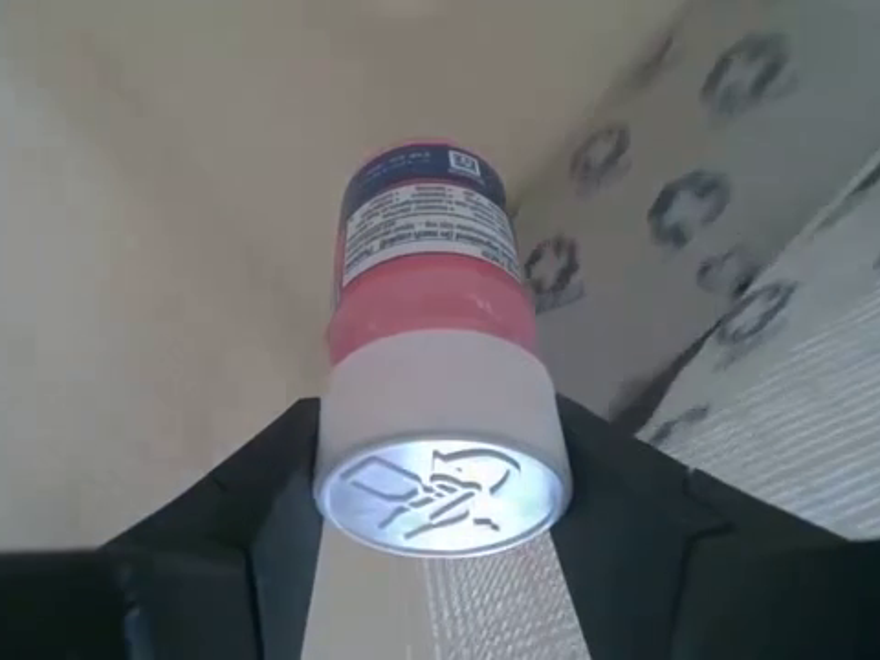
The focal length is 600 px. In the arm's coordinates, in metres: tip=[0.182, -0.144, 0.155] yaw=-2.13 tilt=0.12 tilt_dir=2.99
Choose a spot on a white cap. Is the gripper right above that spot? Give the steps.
White cap: at (442, 473)
Where the gripper would land: (414, 430)
Gap right in the picture ≈ 0.000 m
Gap up in the picture ≈ 0.011 m, ignoring height (the point only appears below the landing spot because of the viewpoint)
Picture right, in the arm's axes = (cos(yaw), sin(yaw)) = (cos(-2.13), sin(-2.13)) = (-0.531, -0.848)
Picture up, in the arm's axes = (-sin(yaw), cos(yaw)) = (0.848, -0.531)
Move = gap right × picture right + gap up × picture up = 0.000 × (-0.531, -0.848) + 0.011 × (0.848, -0.531) = (0.009, -0.006) m
Target = tip + move = (0.182, -0.144) + (0.009, -0.006) = (0.191, -0.150) m
Length of the move = √(0.009² + (-0.006)²) = 0.011 m
Lined up (within 0.02 m)? 0.011 < 0.02, so yes
